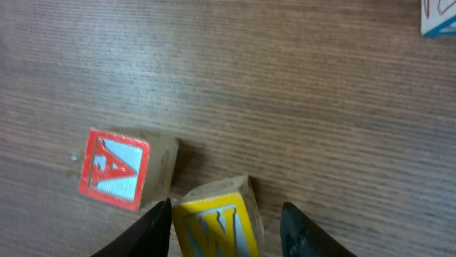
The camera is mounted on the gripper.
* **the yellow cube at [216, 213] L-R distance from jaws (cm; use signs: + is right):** -0.3
